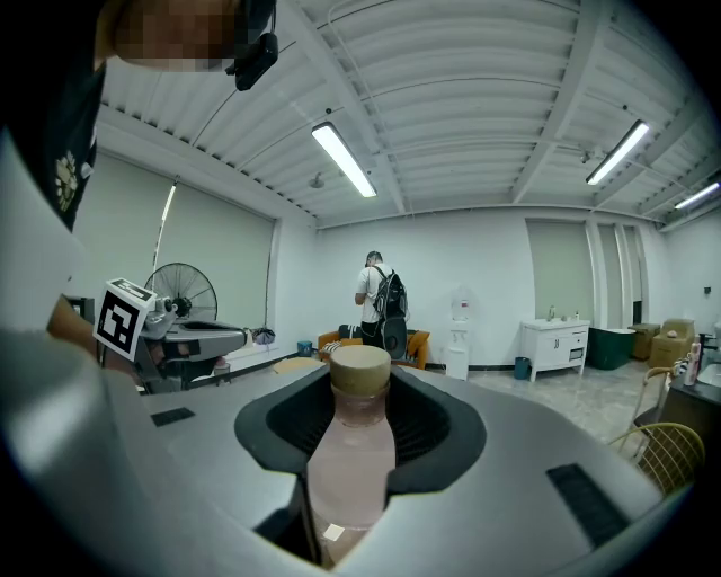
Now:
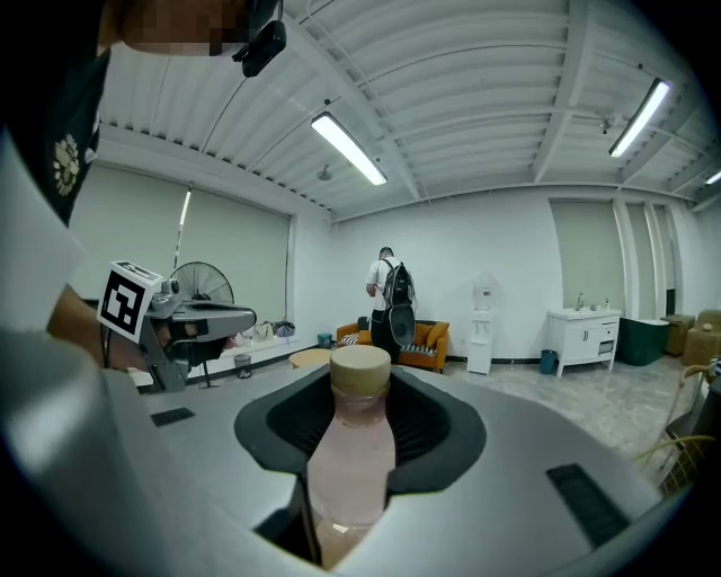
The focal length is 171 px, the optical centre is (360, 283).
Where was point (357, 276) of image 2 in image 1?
[338, 284]
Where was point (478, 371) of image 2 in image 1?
[456, 377]
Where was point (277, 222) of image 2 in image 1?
[261, 225]
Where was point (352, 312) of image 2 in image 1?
[333, 321]
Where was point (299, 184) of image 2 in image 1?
[287, 188]
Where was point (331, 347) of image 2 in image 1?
[311, 355]
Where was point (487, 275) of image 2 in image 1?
[465, 288]
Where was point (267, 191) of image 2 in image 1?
[254, 192]
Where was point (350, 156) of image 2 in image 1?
[344, 166]
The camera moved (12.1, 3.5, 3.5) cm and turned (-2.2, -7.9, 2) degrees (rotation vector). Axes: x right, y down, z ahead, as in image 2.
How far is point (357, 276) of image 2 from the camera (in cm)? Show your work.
In image 1: (338, 284)
Lens distortion: small
Without the rotation = (338, 284) rotated by (2.2, 7.9, -2) degrees = (362, 278)
Shift in x = 362 - 357 = 5 px, too small to triangulate
Estimated depth: about 359.0 cm
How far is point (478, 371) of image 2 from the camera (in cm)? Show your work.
In image 1: (456, 377)
Lens distortion: too large to triangulate
Estimated depth: about 198.4 cm
